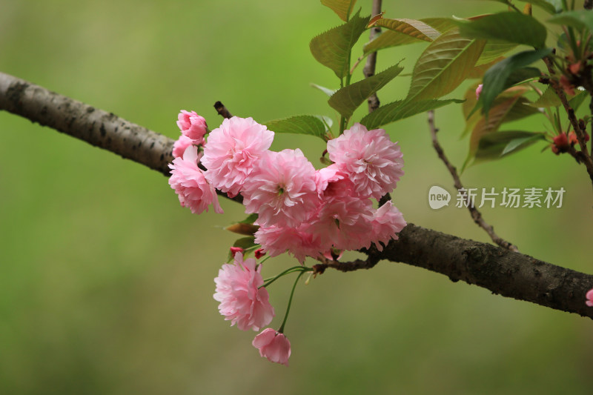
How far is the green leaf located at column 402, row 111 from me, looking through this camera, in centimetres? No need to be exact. about 44 centimeters
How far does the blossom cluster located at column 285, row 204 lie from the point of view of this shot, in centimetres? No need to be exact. about 41 centimeters
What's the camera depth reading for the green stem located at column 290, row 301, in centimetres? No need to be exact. about 50 centimeters
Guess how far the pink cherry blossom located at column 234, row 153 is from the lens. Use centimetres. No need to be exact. about 42 centimeters
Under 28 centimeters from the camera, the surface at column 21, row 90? no
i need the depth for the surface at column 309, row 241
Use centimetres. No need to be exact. about 44 centimeters
